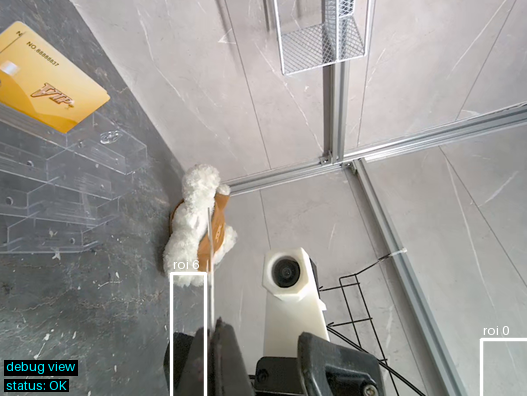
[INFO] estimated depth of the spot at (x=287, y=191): 940 millimetres
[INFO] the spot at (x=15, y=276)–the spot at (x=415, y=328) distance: 758 millimetres
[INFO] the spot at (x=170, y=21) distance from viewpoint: 485 millimetres
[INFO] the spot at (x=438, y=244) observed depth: 801 millimetres
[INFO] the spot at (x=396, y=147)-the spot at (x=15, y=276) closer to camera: the spot at (x=15, y=276)
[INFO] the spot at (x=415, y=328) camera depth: 727 millimetres
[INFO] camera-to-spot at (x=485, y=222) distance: 814 millimetres
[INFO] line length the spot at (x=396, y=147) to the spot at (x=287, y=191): 323 millimetres
